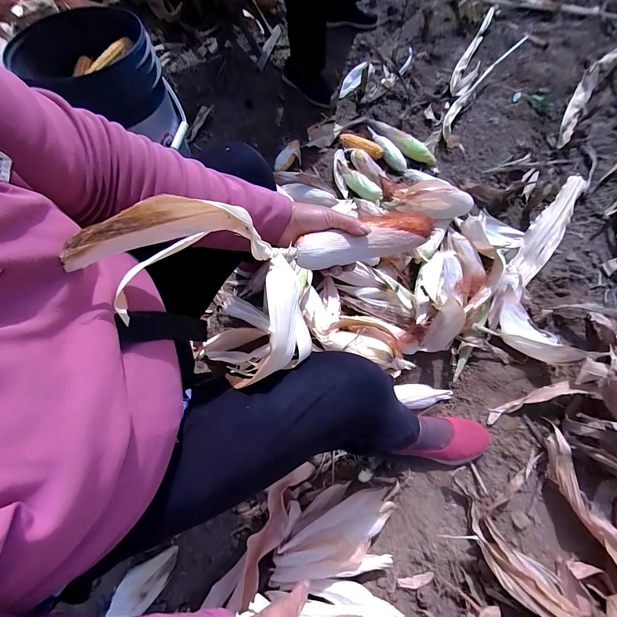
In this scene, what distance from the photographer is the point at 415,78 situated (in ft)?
4.075

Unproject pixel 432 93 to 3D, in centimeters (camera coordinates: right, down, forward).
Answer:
(51.0, -88.8, 126.0)

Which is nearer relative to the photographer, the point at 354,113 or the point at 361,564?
the point at 361,564

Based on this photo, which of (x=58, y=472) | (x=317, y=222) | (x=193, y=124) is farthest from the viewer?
(x=193, y=124)

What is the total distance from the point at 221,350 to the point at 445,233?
70.3 centimetres

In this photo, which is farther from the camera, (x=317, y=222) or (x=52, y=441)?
(x=317, y=222)

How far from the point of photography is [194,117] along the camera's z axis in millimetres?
1120

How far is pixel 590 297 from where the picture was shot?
85.5cm

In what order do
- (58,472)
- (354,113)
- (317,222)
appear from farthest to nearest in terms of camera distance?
(354,113) → (317,222) → (58,472)

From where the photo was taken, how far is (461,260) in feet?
2.847

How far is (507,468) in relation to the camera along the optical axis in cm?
69.3

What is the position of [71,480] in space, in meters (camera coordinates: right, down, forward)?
(-0.145, 0.105, 0.186)

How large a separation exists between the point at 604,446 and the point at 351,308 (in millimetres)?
613

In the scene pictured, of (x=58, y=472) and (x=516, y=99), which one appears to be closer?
(x=58, y=472)

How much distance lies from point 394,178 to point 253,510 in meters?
1.038

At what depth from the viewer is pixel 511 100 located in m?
1.219

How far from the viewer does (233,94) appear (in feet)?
3.835

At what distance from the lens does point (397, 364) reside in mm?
754

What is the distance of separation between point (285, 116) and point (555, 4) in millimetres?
1524

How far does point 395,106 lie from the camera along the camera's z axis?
120.8cm

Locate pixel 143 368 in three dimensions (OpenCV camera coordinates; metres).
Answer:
(-0.150, 0.054, 0.277)

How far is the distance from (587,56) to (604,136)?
1.197 feet

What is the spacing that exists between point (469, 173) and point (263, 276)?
806 mm
